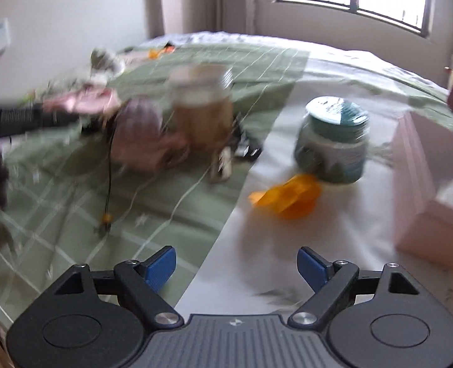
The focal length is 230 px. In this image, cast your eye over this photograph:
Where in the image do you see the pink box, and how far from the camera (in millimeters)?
[420,177], 157 millimeters

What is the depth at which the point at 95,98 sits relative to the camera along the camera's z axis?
463 mm

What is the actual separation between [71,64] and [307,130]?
1.41 meters

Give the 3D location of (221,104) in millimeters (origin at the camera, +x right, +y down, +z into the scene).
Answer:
(-6, -90, 256)

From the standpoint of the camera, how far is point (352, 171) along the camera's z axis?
21.5 cm

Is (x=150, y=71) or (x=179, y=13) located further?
(x=179, y=13)

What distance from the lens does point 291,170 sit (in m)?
0.26

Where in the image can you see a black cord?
(109, 183)

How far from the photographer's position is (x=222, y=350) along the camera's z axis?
44mm

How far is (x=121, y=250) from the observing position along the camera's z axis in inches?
7.30

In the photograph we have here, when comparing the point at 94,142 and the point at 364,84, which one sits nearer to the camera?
the point at 94,142

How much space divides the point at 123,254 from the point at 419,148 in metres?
0.30

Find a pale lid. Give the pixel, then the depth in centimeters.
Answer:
[197,81], 23.0 centimeters

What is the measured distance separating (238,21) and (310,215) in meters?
2.16

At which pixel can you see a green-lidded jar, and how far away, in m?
(333, 139), 0.205 m

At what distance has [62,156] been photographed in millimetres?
270

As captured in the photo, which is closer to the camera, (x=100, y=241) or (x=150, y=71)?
(x=100, y=241)

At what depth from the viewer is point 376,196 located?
0.23 meters

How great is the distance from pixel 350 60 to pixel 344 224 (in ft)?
2.73

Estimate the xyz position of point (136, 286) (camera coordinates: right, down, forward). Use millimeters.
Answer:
(-31, 34, 70)

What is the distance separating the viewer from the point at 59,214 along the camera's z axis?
21.6 centimetres
